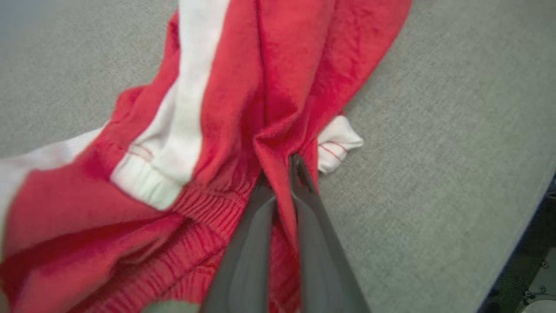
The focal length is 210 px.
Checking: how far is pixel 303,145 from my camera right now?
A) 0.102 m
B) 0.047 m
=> A) 0.102 m
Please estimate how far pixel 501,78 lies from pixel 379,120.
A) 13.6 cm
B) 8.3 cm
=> B) 8.3 cm
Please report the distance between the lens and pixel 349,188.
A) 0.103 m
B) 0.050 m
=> A) 0.103 m
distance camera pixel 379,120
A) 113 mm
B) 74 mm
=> A) 113 mm
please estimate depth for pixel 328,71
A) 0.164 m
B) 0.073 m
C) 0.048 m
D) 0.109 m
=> D) 0.109 m
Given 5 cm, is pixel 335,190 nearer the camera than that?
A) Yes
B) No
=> B) No
